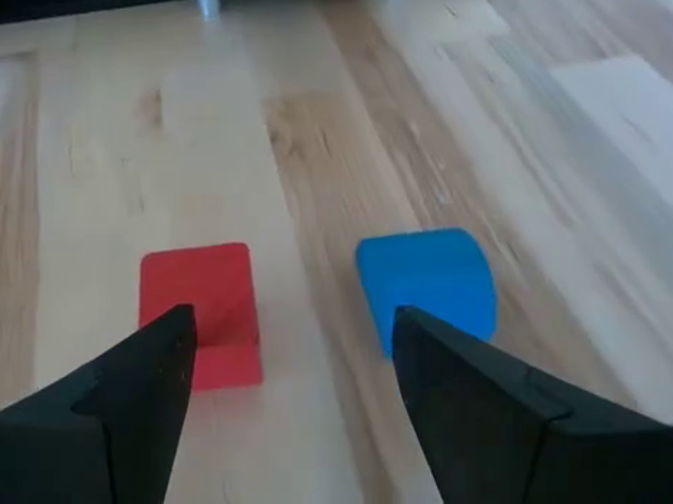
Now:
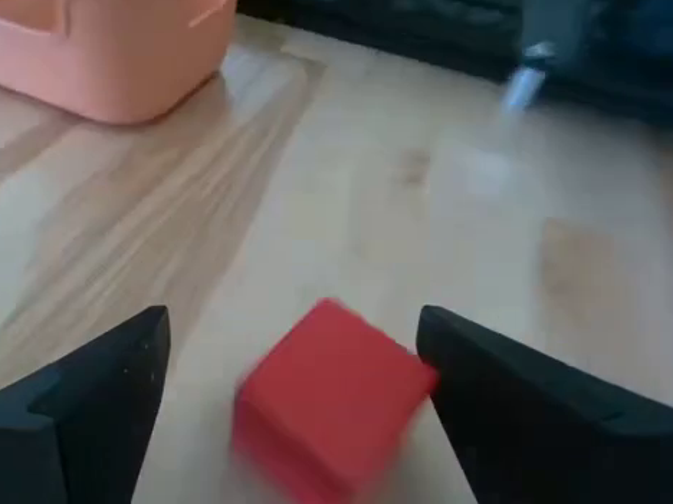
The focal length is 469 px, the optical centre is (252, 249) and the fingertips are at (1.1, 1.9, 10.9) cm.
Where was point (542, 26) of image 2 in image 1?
out of view
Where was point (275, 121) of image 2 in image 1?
[17, 124]
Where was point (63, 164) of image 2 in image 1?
out of view
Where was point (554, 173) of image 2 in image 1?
[258, 58]
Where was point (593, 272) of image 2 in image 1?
[307, 126]
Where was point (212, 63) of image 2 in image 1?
out of view
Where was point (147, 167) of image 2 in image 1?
out of view
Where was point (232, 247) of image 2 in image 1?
[34, 259]
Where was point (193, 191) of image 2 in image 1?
out of view
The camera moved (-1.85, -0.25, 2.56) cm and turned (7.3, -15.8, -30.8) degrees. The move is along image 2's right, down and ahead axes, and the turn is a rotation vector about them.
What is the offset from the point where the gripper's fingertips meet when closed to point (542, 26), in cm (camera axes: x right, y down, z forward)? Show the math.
In image 1: out of view, so can't triangulate
Estimated depth ≈ 22.0 cm
Right of the camera ≈ 13.8 cm
Down from the camera ≈ -10.6 cm
From the fingertips = (right, down, depth) - fingertips = (13.8, -10.6, 22.0) - (1.1, 1.9, 10.9) = (12.7, -12.5, 11.1) cm
Between the fingers? no
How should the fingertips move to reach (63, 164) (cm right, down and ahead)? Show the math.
In image 1: out of view, so can't triangulate
Estimated depth ≈ 15.2 cm
Right of the camera = (x - centre x) · depth / focal length = (63 - 252) · 15.2 / 469 = -6.1 cm
Down from the camera = (y - centre y) · depth / focal length = (164 - 249) · 15.2 / 469 = -2.8 cm
From the fingertips = (right, down, depth) - fingertips = (-6.1, -2.8, 15.2) - (1.1, 1.9, 10.9) = (-7.2, -4.7, 4.3) cm
Between the fingers? no
